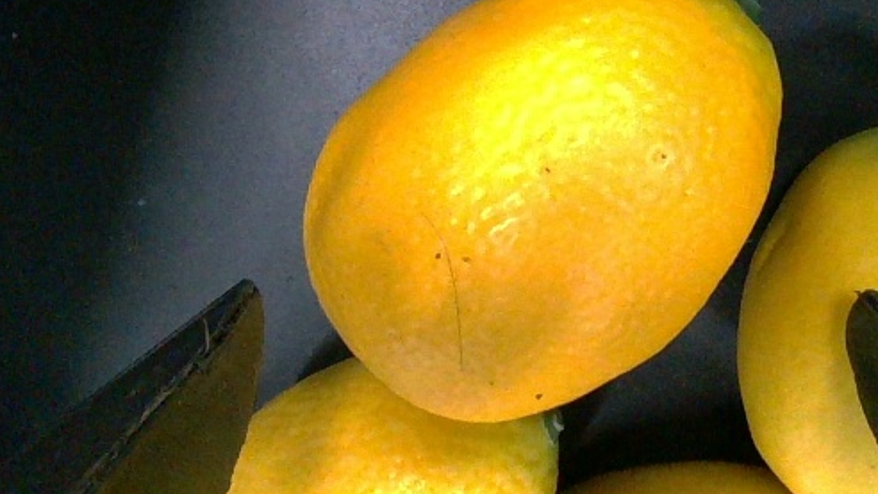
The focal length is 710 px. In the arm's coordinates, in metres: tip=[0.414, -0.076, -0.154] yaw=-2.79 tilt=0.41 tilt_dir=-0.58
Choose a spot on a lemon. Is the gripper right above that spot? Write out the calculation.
Lemon: pixel (529, 205)
Going straight down, the gripper lands at: (552, 312)
Error right in the image ~ -0.004 m
Error up in the image ~ 0.016 m
Image right, in the arm's axes = (cos(yaw), sin(yaw)) = (cos(-2.79), sin(-2.79)) = (-0.939, -0.344)
Image up, in the arm's axes = (-sin(yaw), cos(yaw)) = (0.344, -0.939)
Move = error right * image right + error up * image up = -0.004 * (-0.939, -0.344) + 0.016 * (0.344, -0.939) = (0.009, -0.014) m
Target = tip + move = (0.414, -0.076) + (0.009, -0.014) = (0.423, -0.090) m
Distance to move = sqrt(0.009**2 + (-0.014)**2) = 0.017 m
Lined up (within 0.02 m)? 0.017 < 0.02, so yes
